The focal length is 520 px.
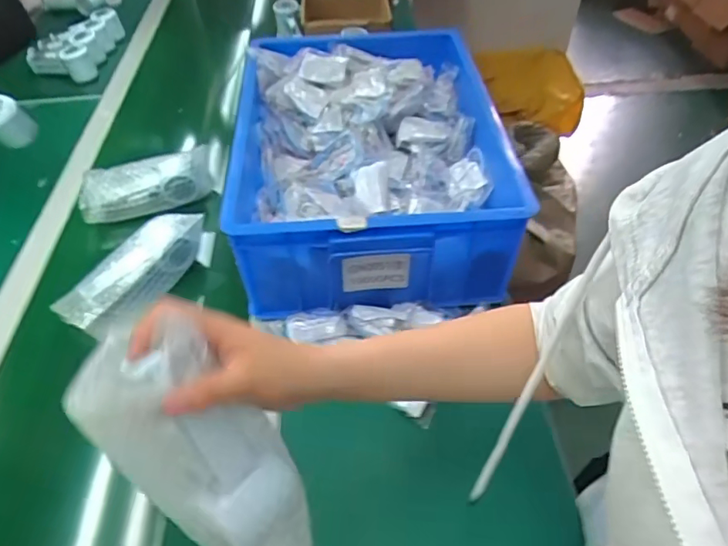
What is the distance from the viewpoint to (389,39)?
0.892 meters

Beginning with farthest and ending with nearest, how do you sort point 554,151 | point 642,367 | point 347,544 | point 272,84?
1. point 554,151
2. point 272,84
3. point 347,544
4. point 642,367

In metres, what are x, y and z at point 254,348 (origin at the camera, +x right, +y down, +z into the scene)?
(-0.069, 0.048, 0.328)

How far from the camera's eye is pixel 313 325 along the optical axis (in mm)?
636

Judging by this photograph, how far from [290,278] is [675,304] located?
1.506ft

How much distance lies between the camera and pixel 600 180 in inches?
79.77

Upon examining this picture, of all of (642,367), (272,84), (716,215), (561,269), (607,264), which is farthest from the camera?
(561,269)

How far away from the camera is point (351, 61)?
78.3 centimetres

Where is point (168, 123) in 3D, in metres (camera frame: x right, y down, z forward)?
(-0.489, -0.376, 1.311)

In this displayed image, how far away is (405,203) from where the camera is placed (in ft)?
2.279

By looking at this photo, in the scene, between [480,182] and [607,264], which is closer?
[607,264]

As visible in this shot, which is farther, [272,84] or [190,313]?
[272,84]

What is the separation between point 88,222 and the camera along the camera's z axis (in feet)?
2.579

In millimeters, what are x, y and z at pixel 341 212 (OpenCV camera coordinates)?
(-30, -81, 700)

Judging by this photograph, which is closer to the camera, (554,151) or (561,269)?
(561,269)

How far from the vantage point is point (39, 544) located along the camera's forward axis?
82.9cm

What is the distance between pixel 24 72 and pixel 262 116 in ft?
2.293

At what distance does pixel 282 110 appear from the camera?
2.505ft

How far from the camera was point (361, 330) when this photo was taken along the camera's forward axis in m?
0.635

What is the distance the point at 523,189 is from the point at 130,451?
1.524ft

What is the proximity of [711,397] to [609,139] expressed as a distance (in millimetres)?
2178

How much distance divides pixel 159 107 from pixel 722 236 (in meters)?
1.336

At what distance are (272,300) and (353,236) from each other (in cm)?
16.0
